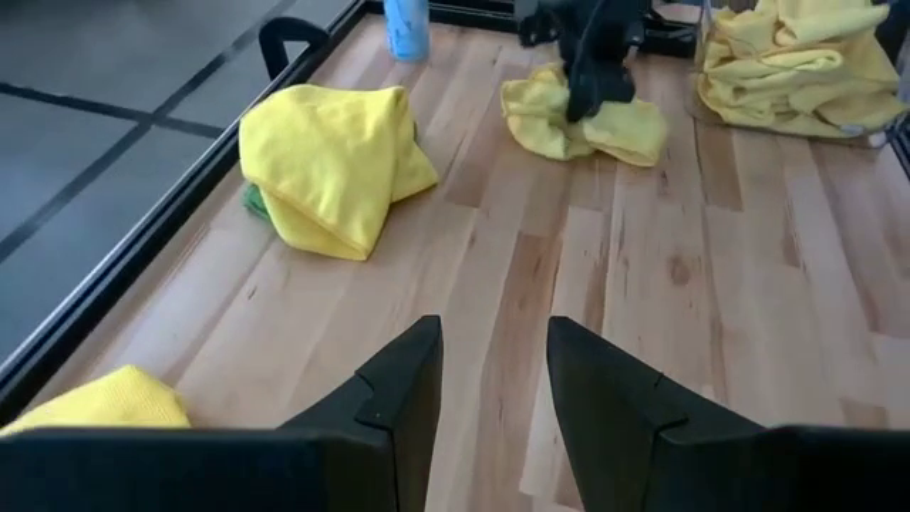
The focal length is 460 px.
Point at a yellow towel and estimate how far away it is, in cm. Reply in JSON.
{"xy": [333, 158], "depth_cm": 41.8}
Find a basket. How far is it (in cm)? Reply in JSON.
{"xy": [772, 120], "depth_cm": 54.4}
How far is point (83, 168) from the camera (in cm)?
179.7
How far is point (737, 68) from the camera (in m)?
0.52
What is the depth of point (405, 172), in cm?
45.9
